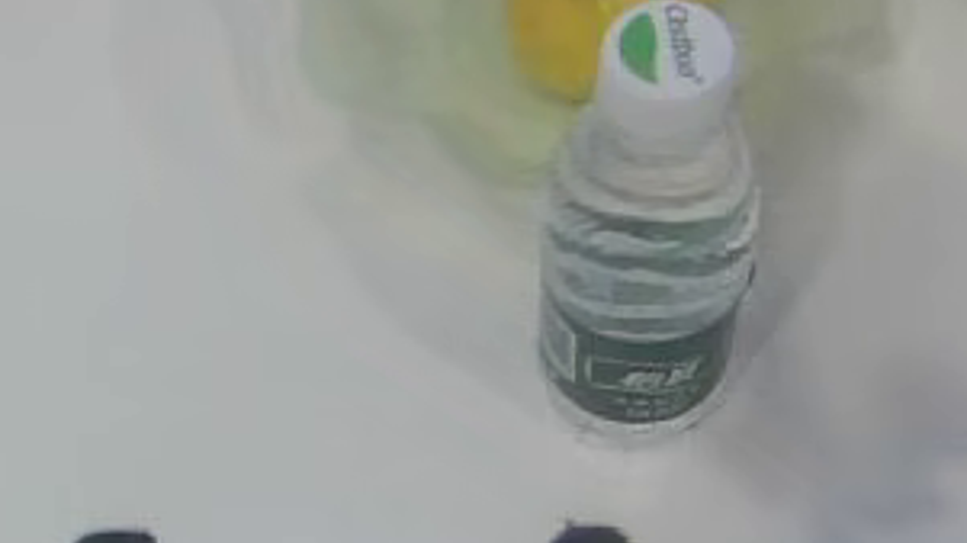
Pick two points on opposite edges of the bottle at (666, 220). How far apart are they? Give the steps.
Actual size ≈ 5.5 cm
Opposite edges: (544, 216), (756, 223)
Size in the image = √((756 - 544)² + (223 - 216)²) = 212 px
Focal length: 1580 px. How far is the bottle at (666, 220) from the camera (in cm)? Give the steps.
Distance = focal length · actual size / size in the image = 1580 · 5.5 / 212 = 41.0 cm
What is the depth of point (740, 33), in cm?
58.0
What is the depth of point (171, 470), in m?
0.522
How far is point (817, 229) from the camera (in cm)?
54.4
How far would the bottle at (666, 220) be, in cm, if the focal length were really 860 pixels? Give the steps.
Distance = focal length · actual size / size in the image = 860 · 5.5 / 212 = 22.3 cm
